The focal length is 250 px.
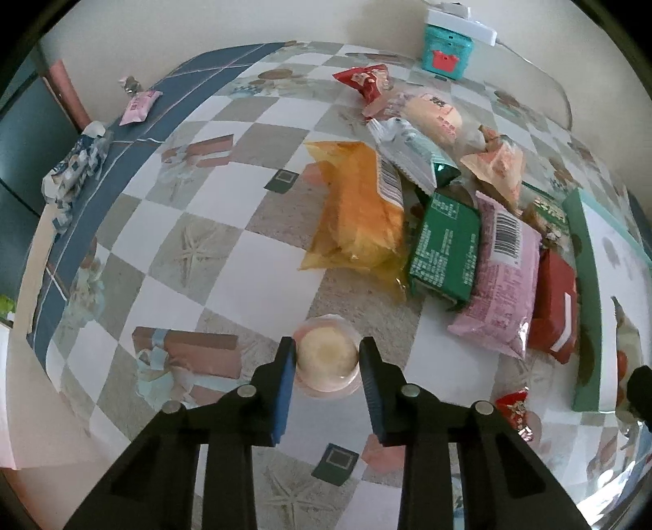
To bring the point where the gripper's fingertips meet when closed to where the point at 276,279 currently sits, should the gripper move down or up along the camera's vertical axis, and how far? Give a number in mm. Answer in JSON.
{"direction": "up", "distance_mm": 35}

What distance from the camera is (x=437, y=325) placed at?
14.5cm

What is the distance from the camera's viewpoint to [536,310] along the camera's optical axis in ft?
0.41

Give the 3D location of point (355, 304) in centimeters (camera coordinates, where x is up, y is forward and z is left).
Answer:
(-1.5, 15.1, -1.8)

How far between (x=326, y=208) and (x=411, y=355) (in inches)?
3.85

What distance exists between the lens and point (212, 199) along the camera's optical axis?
0.606ft

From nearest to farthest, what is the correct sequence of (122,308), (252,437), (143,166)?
(252,437) < (122,308) < (143,166)

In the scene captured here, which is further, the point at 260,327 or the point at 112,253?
the point at 112,253

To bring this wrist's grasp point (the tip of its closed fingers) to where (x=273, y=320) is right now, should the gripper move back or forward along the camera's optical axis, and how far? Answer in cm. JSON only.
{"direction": "forward", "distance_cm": 1.9}

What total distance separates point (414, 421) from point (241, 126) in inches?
11.23

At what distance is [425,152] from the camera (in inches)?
5.43

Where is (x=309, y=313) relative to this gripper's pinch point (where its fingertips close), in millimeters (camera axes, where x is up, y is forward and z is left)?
(15, 20, 9)

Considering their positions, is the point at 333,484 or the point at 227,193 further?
the point at 227,193

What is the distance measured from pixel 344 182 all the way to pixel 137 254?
7.03 inches

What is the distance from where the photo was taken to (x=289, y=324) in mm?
148

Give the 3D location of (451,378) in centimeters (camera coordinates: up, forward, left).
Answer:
(-6.1, 13.3, -7.8)

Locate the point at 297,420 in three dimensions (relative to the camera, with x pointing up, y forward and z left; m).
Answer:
(-0.081, 0.127, 0.016)

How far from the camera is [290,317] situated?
0.15 metres

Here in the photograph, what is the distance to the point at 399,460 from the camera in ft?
0.38

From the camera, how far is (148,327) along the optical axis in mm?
148

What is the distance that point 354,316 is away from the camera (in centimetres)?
14.9

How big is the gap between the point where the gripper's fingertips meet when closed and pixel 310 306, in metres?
0.03

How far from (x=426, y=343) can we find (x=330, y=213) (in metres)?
0.10

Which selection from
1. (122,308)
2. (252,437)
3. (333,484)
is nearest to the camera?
(252,437)

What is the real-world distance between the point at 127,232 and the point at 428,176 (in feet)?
0.84

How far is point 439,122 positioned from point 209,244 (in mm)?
209

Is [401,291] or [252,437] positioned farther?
[401,291]
